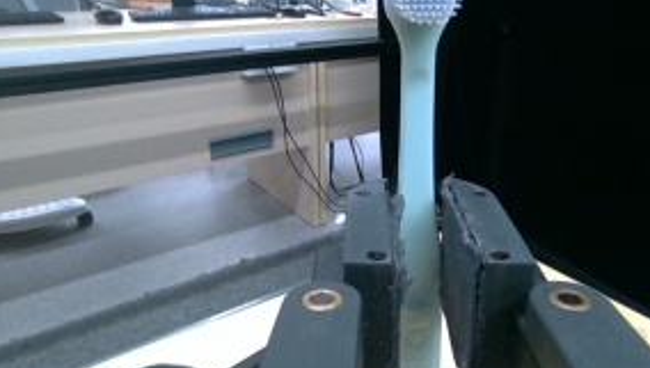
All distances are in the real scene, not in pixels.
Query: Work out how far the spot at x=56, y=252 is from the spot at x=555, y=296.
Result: Approximately 191.4cm.
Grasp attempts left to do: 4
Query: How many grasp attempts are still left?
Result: 4 grasp attempts
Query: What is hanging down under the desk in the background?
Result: Black cables
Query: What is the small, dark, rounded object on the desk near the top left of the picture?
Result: It looks like a black computer mouse.
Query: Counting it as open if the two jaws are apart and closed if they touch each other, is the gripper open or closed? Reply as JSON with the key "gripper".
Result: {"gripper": "open"}
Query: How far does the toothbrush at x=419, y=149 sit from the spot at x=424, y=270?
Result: Approximately 2.5cm.
